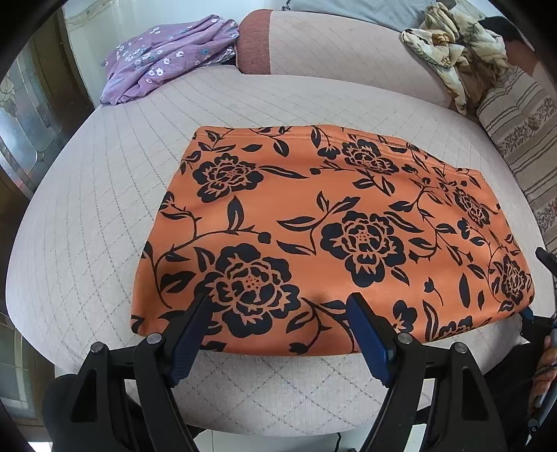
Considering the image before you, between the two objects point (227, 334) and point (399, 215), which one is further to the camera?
point (399, 215)

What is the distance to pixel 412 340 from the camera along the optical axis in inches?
2.64

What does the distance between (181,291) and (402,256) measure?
189 millimetres

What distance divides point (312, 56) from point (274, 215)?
22.42 inches

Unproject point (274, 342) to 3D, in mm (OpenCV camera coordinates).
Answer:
(-3, 73, 138)

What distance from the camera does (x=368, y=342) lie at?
3.14 inches

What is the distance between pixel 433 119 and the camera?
15.68 inches

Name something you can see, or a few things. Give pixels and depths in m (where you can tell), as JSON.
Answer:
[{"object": "purple floral garment", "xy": [167, 59]}, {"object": "striped cushion", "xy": [522, 139]}, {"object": "quilted sofa seat", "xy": [104, 195], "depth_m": 0.244}]

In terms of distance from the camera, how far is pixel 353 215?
0.19 m

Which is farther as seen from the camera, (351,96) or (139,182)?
(351,96)

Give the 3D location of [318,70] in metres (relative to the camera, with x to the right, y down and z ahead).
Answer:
(0.116, -0.489, 0.475)

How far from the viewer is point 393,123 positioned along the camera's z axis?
1.140 feet

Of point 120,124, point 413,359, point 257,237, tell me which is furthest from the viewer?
point 120,124

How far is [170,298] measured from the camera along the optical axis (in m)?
0.15

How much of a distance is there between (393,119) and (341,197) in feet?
1.06

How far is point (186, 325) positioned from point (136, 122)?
0.48 m

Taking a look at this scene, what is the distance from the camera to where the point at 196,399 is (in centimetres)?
13.4

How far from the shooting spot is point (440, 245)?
0.17 m
